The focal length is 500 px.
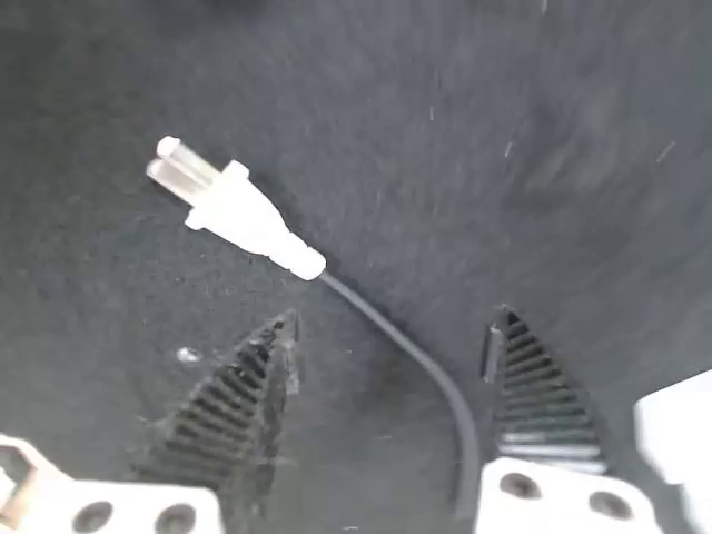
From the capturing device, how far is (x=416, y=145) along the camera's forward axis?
0.142 metres

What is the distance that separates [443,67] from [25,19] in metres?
0.105

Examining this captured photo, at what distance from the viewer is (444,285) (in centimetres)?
16.0

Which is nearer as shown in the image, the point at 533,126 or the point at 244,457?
the point at 244,457

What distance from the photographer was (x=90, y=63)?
12.8 centimetres

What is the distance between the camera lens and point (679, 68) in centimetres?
13.9

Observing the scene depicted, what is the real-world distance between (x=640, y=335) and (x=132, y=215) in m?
0.168

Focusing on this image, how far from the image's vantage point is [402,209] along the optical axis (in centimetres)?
14.9

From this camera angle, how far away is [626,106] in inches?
5.58

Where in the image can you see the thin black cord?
[419,357]

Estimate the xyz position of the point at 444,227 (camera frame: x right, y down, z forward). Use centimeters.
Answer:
(2.8, -0.9, 15.2)

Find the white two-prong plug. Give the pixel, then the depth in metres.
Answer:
[239,217], 0.144 metres

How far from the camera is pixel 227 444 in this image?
3.45 inches

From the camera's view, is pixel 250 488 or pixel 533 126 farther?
pixel 533 126

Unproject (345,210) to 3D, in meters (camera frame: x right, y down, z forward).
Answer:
(-0.001, -0.014, 0.148)

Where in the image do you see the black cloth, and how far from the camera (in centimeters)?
(534, 124), 14.2 centimeters

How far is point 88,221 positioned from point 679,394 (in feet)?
0.681

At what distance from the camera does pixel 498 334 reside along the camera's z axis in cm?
11.6

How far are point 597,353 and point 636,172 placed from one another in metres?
0.063
